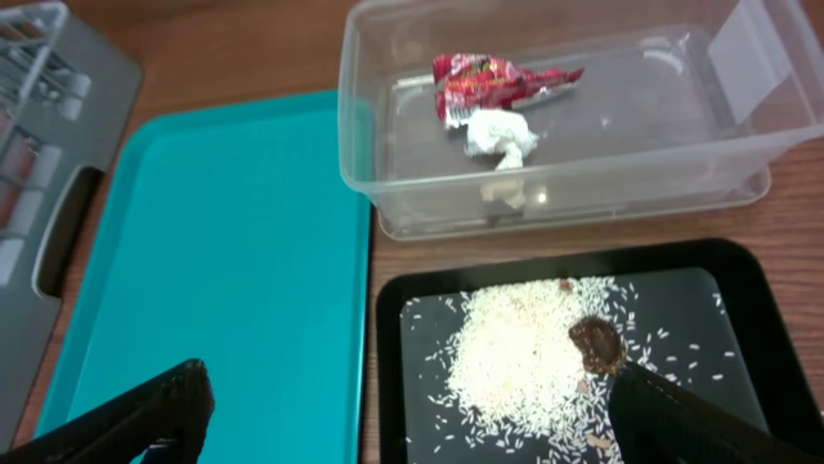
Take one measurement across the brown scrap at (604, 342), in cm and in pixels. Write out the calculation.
True size ≈ 2.9 cm
Opposite edges: (582, 354), (619, 335)
Apparent size = sqrt((619 - 582)^2 + (354 - 335)^2) = 42 px
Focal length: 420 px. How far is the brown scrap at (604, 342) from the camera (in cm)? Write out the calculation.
Depth = focal length * true size / apparent size = 420 * 2.9 / 42 = 29.0 cm
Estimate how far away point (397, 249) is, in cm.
38.1
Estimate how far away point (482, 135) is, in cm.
36.8
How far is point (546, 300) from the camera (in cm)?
33.1
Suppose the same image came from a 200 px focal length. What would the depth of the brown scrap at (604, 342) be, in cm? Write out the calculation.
Depth = focal length * true size / apparent size = 200 * 2.9 / 42 = 13.8 cm
